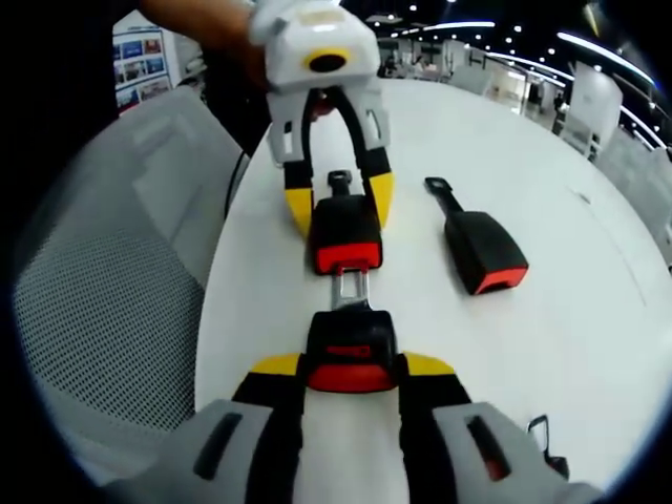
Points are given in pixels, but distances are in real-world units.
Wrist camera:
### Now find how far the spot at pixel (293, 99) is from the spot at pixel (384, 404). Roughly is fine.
Roughly 21cm.

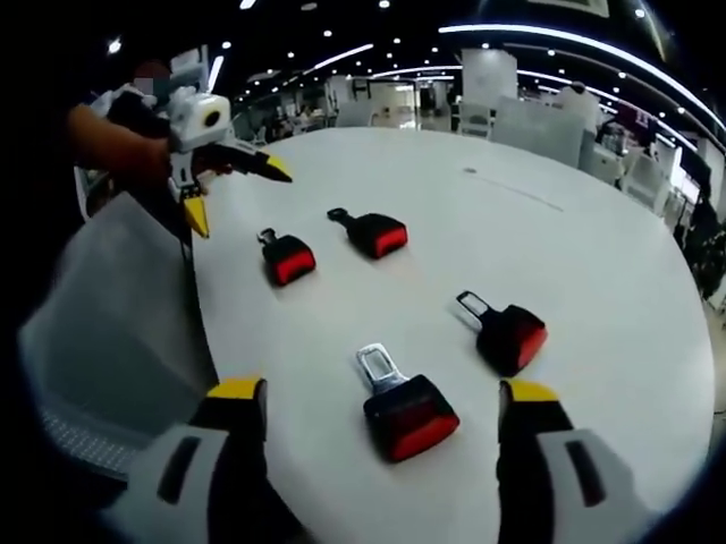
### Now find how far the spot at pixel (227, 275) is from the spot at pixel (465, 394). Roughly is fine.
Roughly 31cm.

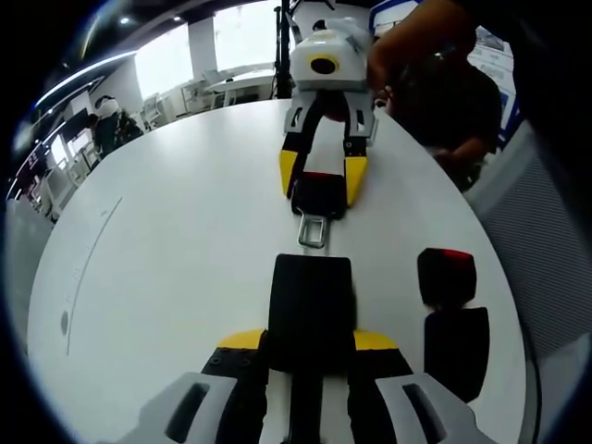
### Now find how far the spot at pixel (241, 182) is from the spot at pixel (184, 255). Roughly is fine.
Roughly 11cm.

